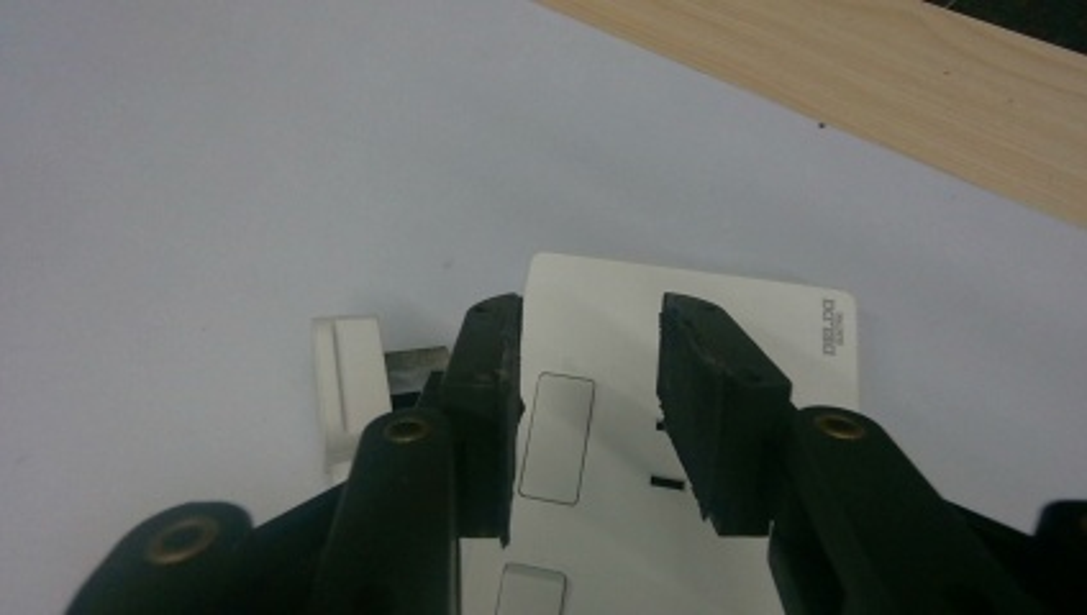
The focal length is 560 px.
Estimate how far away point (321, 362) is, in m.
0.132
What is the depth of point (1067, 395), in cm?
15.0
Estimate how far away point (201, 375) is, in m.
0.170
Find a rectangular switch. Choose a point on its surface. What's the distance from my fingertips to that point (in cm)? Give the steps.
Where the fingertips would meet: at (586, 339), depth ~ 11.2 cm
Rectangular switch: at (557, 436), depth ~ 13.1 cm
Forward = object depth - fingertip depth = 13.1 - 11.2 = 1.9 cm
Right of the fingertips ~ -0.5 cm
Down from the fingertips ~ 2.4 cm
Distance = sqrt(forward**2 + right**2 + down**2) = sqrt(1.9**2 + (-0.5)**2 + 2.4**2) = 3.1 cm
